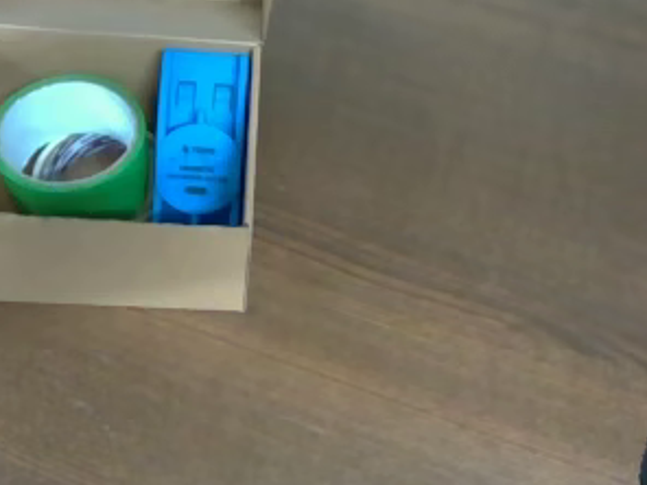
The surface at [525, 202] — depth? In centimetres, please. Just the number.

52.2

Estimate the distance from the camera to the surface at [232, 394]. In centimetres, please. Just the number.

42.2

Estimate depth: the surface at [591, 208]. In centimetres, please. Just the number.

52.8

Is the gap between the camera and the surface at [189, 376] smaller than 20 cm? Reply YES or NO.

NO

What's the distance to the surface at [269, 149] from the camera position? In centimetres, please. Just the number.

51.8

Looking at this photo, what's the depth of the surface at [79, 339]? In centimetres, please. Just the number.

42.7

